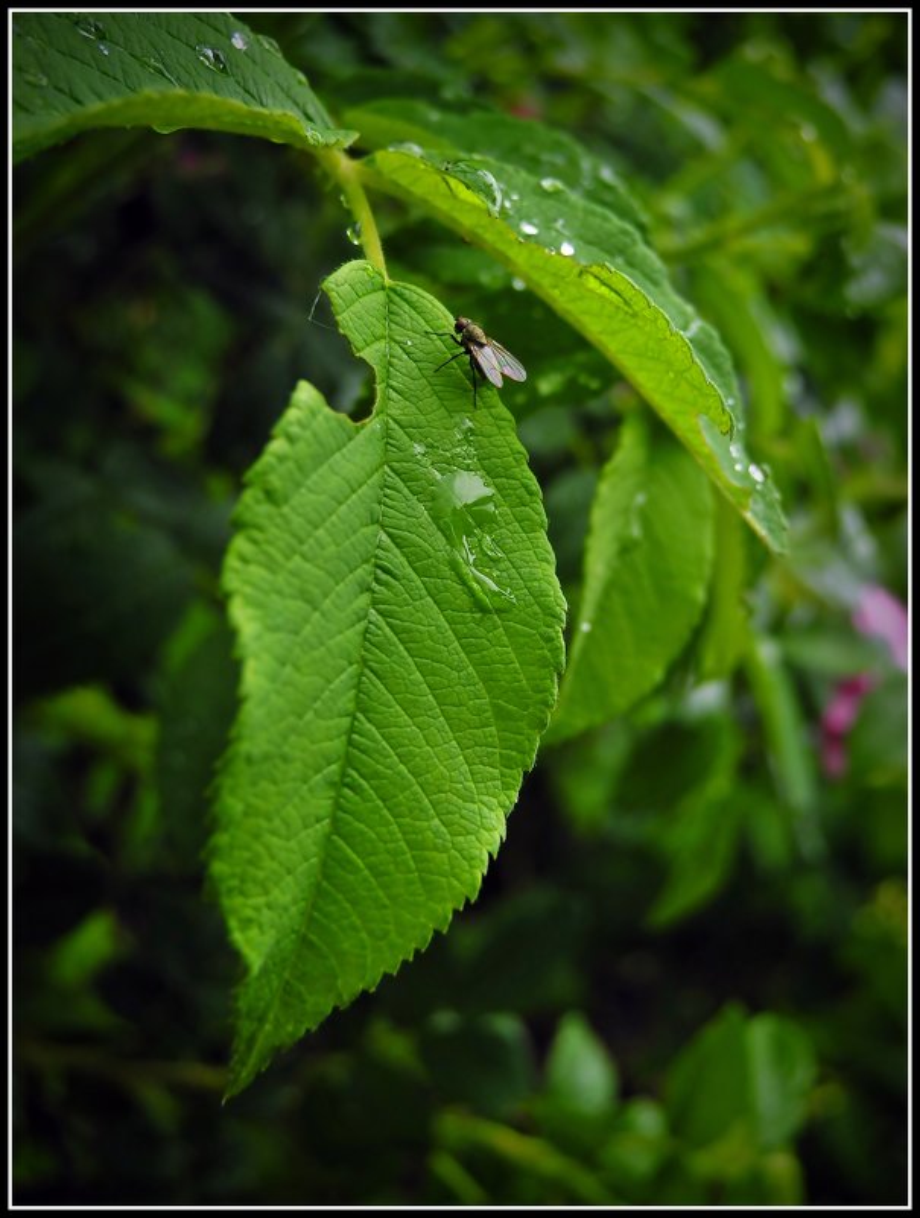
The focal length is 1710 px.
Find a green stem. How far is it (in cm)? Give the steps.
Location: (356, 204)
Endpoints: (333, 149), (387, 279)
Apparent size = √((387 - 333)² + (279 - 149)²) = 141 px
Real size ≈ 1.0 cm
Depth = focal length · real size / apparent size = 1710 · 1.0 / 141 = 12.1 cm
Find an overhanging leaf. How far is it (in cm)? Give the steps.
Location: (377, 669)
Endpoints: (237, 1089), (432, 304)
Apparent size = √((432 - 237)² + (1089 - 304)²) = 809 px
Real size ≈ 5.4 cm
Depth = focal length · real size / apparent size = 1710 · 5.4 / 809 = 11.4 cm
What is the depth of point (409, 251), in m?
0.155
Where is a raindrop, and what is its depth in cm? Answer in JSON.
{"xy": [470, 534], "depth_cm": 11.7}
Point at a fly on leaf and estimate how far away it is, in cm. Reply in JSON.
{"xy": [482, 355], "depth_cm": 12.4}
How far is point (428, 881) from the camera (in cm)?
11.3
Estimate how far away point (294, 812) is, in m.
0.110
